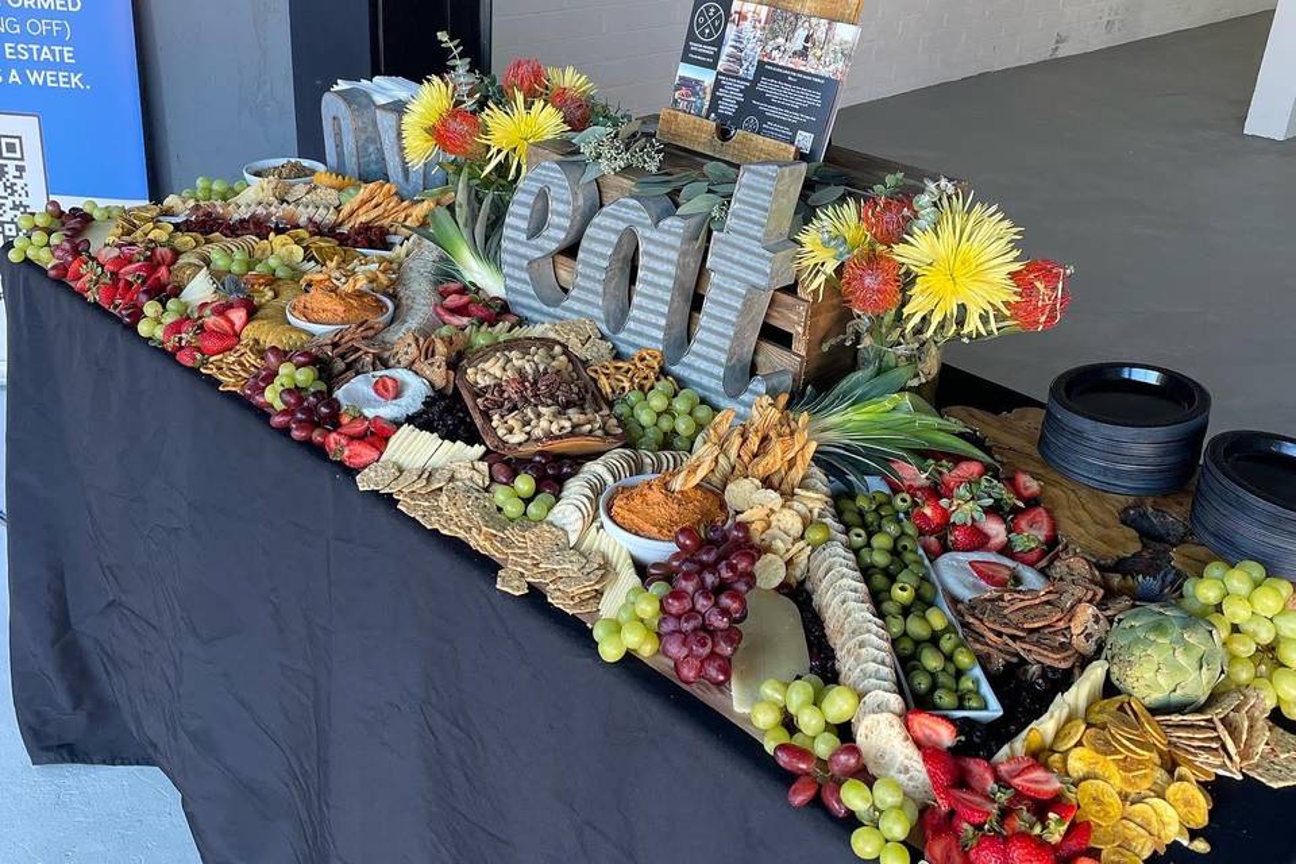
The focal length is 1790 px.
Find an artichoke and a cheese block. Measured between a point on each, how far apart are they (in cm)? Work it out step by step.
Artichoke: at (1165, 658), depth ≈ 158.7 cm
Cheese block: at (767, 647), depth ≈ 163.8 cm
Gap across the image ≈ 35.0 cm
Depth gap = 163.8 − 158.7 = 5.1 cm
Distance = √(gap across the image² + depth gap²) = √(35.0² + 5.1²) = 35.4 cm
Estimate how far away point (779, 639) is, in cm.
164.6
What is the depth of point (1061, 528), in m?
1.87
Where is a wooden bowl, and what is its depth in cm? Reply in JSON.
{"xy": [544, 443], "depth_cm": 191.4}
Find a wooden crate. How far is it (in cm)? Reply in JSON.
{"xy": [786, 307], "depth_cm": 201.3}
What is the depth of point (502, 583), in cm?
174.3
